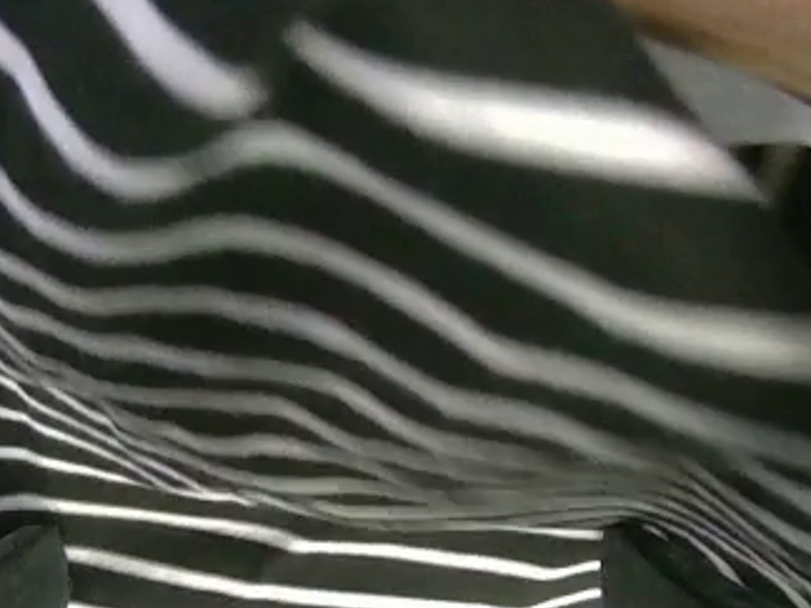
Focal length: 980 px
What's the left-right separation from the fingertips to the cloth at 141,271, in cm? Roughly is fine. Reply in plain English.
With respect to the gripper tips, the lateral displacement of the cloth at 141,271 is 2 cm to the left.
